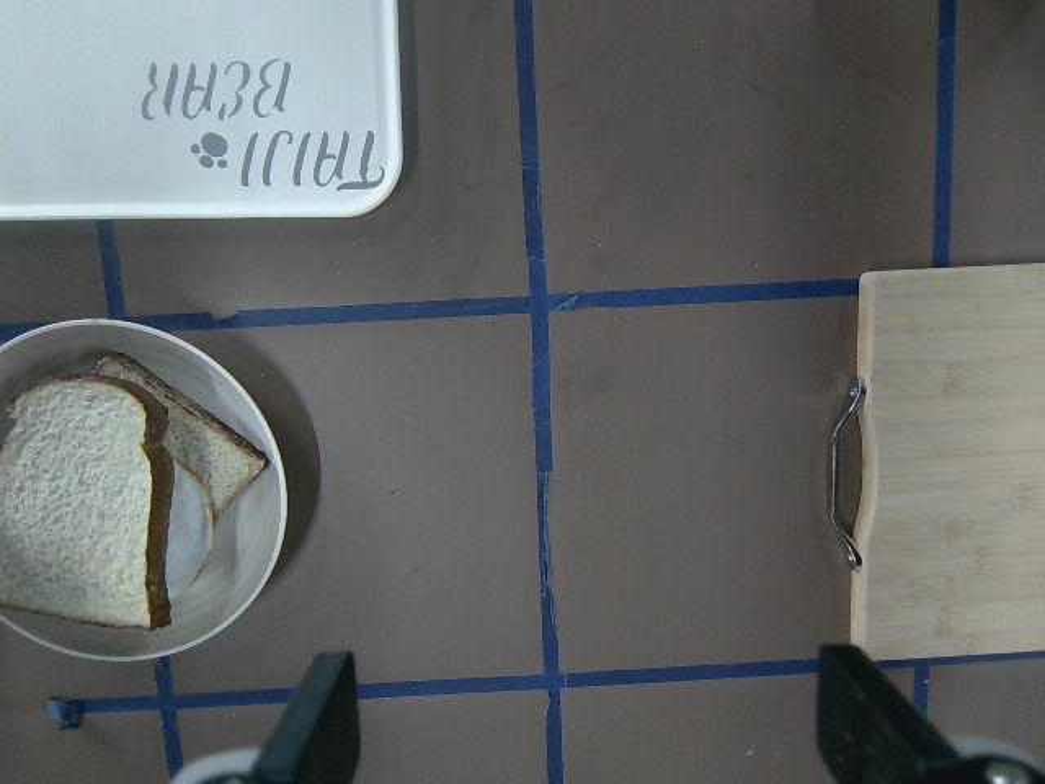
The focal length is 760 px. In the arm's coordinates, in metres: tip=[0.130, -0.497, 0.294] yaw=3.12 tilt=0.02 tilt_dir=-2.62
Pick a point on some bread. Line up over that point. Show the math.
Bread: pixel (85, 461)
Spot straight below the gripper: (537, 440)
Offset right in the picture ≈ -0.251 m
Offset up in the picture ≈ 0.001 m
Picture right, in the arm's axes = (cos(yaw), sin(yaw)) = (cos(3.12), sin(3.12)) = (-1.000, 0.022)
Picture up, in the arm's axes = (-sin(yaw), cos(yaw)) = (-0.022, -1.000)
Move = offset right × picture right + offset up × picture up = -0.251 × (-1.000, 0.022) + 0.001 × (-0.022, -1.000) = (0.251, -0.007) m
New position = tip + move = (0.130, -0.497) + (0.251, -0.007) = (0.381, -0.504) m
Length of the move = √(0.251² + (-0.007)²) = 0.251 m
Already lined up (within 0.02 m)? 0.251 ≥ 0.02, so no
